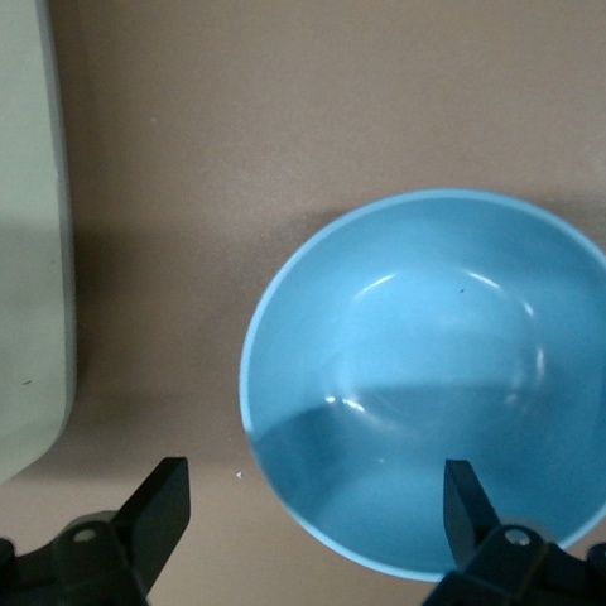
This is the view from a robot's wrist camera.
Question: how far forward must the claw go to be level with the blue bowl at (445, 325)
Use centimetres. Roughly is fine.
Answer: About 5 cm.

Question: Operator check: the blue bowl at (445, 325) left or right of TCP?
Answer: Going by the photo, right.

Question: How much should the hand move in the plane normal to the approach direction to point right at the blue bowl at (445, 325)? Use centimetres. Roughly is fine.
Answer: Move the gripper 5 cm to the right and 5 cm up.

